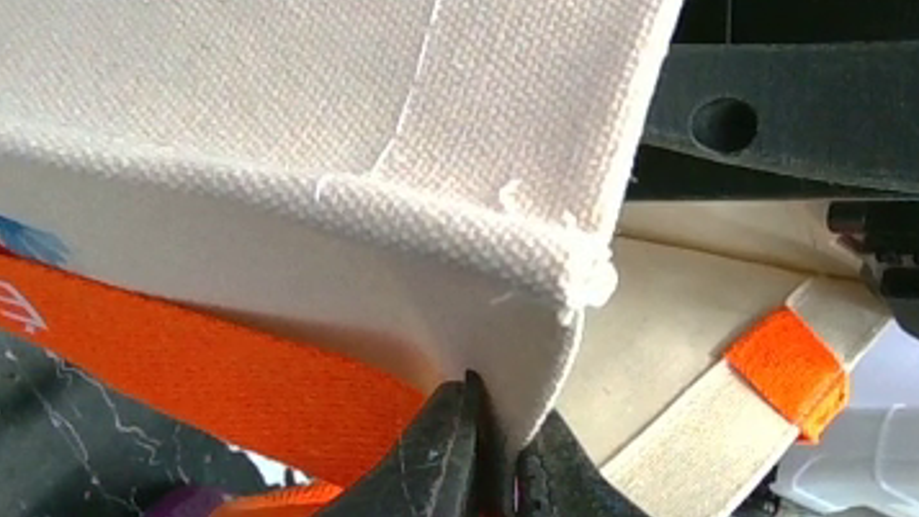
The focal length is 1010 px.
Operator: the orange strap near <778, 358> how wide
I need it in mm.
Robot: 35
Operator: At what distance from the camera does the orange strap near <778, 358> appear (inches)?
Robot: 11.8
